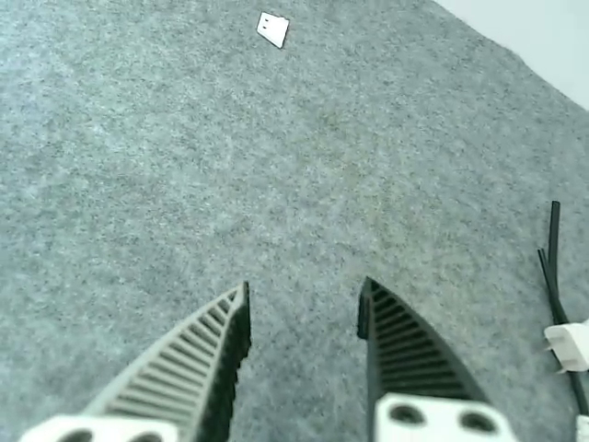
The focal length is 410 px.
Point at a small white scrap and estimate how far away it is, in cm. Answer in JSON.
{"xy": [272, 27], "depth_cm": 29.4}
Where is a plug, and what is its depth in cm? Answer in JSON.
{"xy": [567, 338], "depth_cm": 21.8}
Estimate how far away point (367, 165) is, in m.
0.259
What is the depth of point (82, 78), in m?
0.234
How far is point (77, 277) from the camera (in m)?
0.185
